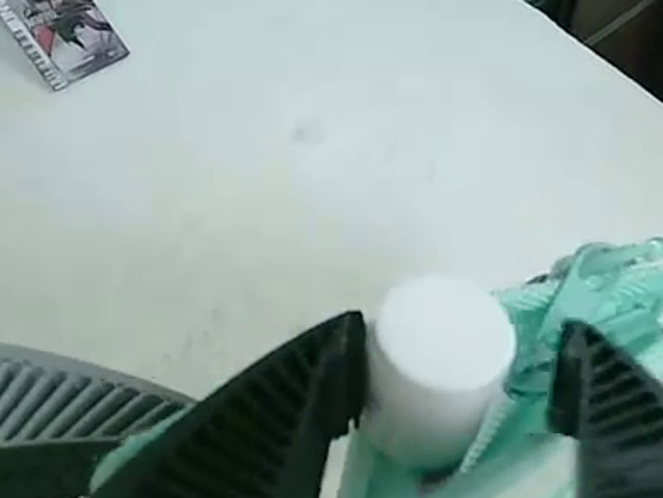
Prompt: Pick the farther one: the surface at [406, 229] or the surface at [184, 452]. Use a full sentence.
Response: Of the surface at [406, 229] and the surface at [184, 452], the one farther from the camera is the surface at [406, 229].

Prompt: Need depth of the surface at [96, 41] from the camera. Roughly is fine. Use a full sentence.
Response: From the look of it, the surface at [96, 41] is 40 cm from the camera.

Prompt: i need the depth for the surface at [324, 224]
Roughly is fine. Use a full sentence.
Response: Relative to the camera, the surface at [324, 224] sits at a depth of 36 cm.

